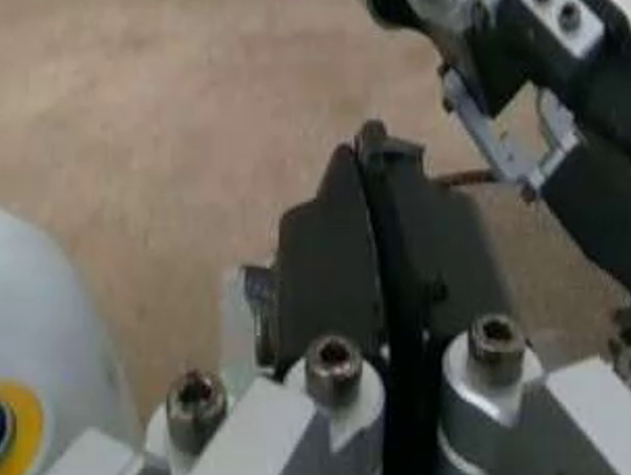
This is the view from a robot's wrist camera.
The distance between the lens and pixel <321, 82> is 46.5 inches.
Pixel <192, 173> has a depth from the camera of 41.1 inches.
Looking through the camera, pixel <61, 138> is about 45.3 inches away.
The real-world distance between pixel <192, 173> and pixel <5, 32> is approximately 27.2 inches.
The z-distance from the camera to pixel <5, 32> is 57.0 inches.
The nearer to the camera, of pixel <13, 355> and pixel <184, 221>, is pixel <13, 355>.
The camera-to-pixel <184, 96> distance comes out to 47.2 inches.
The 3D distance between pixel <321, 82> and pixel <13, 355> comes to 30.8 inches.
